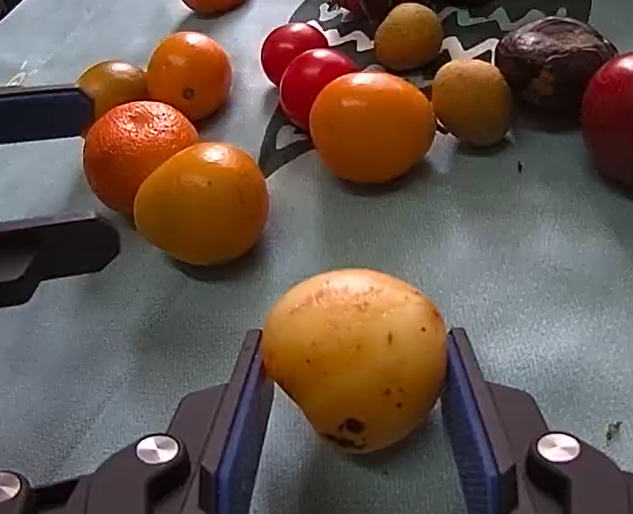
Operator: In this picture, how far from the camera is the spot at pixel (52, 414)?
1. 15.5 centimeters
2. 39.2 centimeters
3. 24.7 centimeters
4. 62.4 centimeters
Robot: 1
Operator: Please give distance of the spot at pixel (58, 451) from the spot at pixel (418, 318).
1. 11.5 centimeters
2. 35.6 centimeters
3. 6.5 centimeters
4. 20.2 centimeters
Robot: 1
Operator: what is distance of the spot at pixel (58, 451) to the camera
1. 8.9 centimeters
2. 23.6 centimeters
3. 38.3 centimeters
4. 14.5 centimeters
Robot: 4
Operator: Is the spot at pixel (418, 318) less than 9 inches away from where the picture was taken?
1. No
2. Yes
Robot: 2
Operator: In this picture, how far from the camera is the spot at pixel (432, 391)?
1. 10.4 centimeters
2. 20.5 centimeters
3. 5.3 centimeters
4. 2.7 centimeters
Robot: 1
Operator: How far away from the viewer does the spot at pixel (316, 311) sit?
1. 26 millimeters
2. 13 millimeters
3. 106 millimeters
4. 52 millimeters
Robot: 3
